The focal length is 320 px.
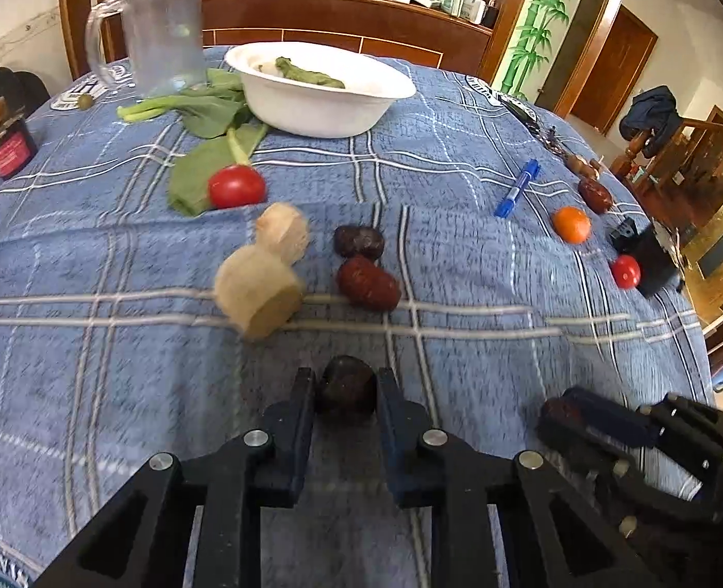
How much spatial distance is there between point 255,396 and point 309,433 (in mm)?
39

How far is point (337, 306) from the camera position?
151mm

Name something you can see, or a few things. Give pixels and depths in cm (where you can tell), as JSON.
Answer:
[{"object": "dark date", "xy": [348, 385], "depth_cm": 11.4}, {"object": "counter", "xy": [321, 19]}]

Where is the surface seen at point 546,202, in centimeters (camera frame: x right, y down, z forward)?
(17.0, -8.2, 24.5)

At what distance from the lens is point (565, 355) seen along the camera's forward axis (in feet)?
0.52

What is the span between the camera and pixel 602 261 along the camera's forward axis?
0.21 meters

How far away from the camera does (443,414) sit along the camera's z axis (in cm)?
13.2

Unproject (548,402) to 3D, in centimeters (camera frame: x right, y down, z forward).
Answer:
(8.8, 5.0, 12.4)

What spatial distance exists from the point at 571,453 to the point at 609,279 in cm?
17.6

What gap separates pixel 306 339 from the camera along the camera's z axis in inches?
5.46

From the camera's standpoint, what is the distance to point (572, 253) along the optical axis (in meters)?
0.20

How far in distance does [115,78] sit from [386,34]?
60.0 cm

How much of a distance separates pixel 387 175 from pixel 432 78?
252 mm

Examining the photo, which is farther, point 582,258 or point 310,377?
point 582,258

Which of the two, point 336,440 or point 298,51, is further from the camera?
point 298,51

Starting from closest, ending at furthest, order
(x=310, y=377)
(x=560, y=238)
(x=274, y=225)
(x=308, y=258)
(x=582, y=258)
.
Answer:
1. (x=310, y=377)
2. (x=274, y=225)
3. (x=308, y=258)
4. (x=582, y=258)
5. (x=560, y=238)

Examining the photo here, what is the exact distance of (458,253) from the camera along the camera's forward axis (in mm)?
181

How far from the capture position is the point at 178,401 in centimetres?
11.1
